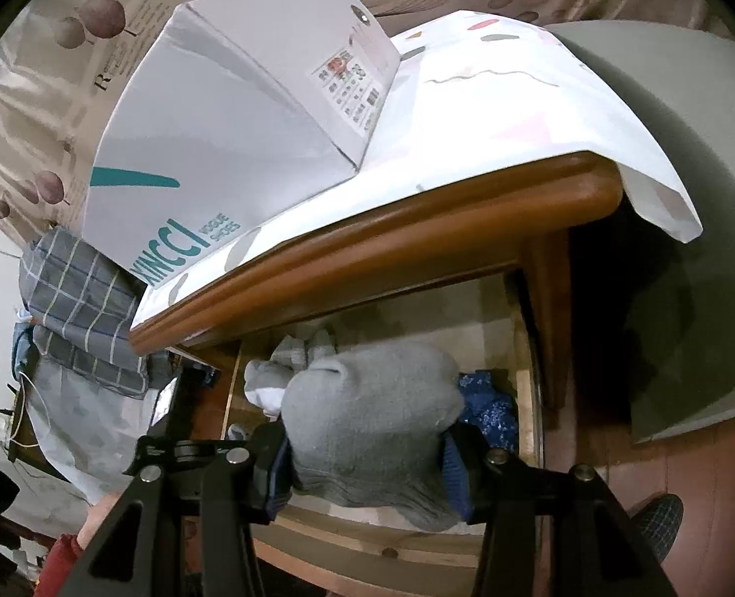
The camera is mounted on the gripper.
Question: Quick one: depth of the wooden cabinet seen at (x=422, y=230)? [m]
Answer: 0.108 metres.

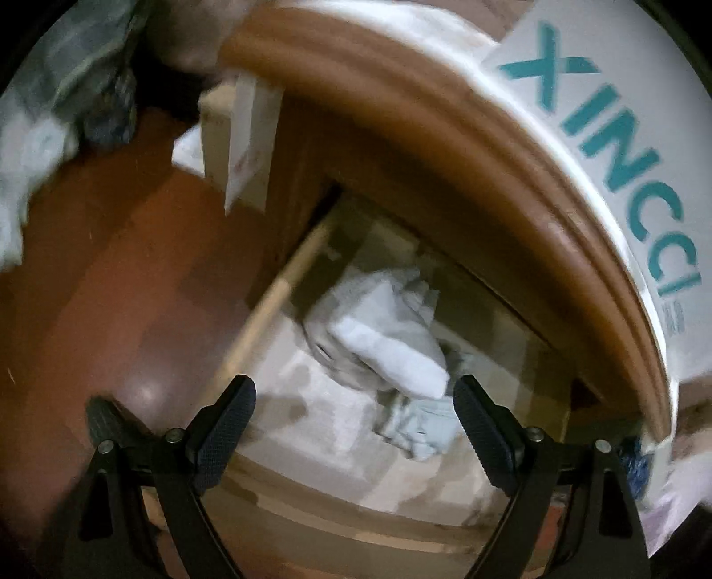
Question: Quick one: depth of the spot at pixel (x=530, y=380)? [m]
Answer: 0.312 metres.

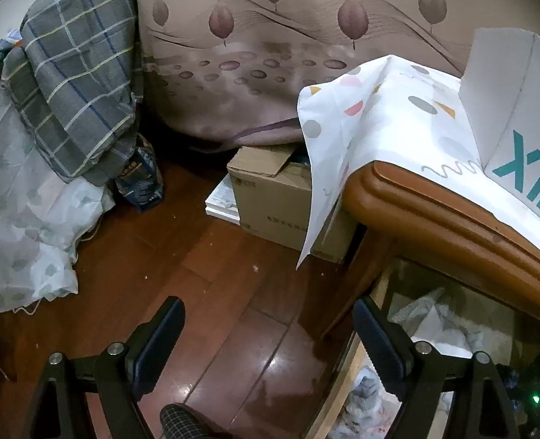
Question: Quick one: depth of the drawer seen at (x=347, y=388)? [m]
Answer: 0.171 metres.

